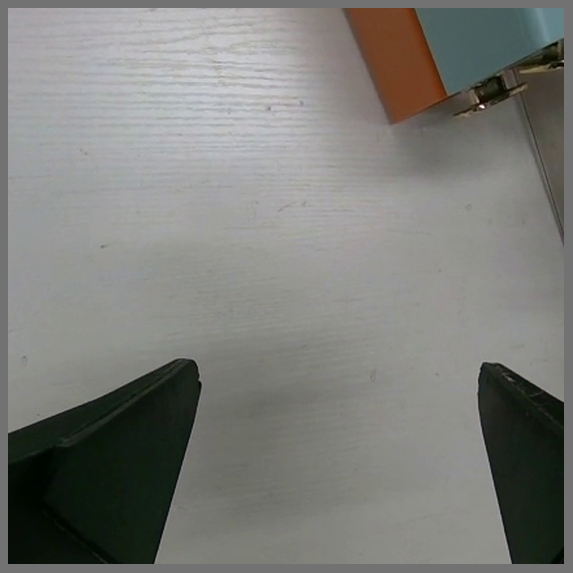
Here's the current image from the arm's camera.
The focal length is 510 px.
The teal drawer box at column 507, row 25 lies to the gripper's right.
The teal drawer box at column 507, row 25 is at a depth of 7 in.
